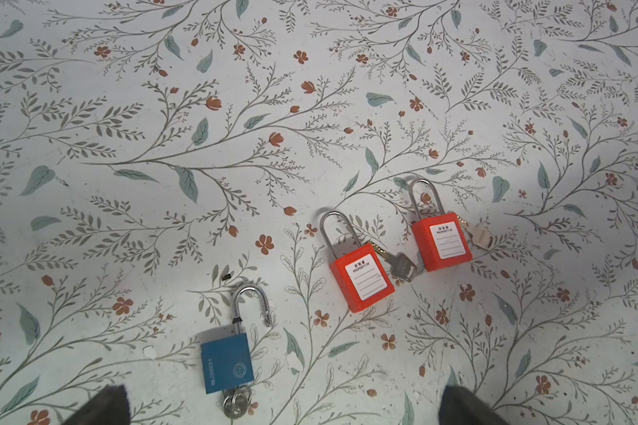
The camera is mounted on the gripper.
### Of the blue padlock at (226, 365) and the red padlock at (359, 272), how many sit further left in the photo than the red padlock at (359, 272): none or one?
one

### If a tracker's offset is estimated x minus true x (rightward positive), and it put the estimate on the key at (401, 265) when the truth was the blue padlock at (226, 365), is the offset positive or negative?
positive

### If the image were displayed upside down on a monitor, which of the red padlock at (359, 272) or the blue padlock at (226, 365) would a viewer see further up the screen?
the blue padlock

